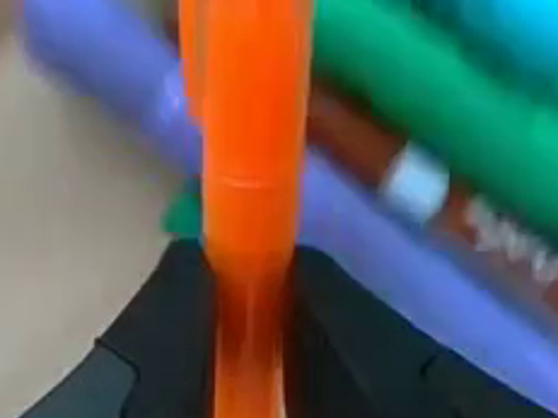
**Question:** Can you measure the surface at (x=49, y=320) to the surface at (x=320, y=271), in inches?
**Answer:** Approximately 3in.

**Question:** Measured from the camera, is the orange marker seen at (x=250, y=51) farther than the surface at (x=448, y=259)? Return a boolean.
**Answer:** false

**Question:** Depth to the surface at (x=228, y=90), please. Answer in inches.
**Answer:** Depth: 3in.

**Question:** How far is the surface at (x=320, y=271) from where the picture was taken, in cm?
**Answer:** About 10cm.

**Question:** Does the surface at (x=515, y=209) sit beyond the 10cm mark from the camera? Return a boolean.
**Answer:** true

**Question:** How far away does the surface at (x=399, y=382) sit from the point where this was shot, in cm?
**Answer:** Depth: 7cm.

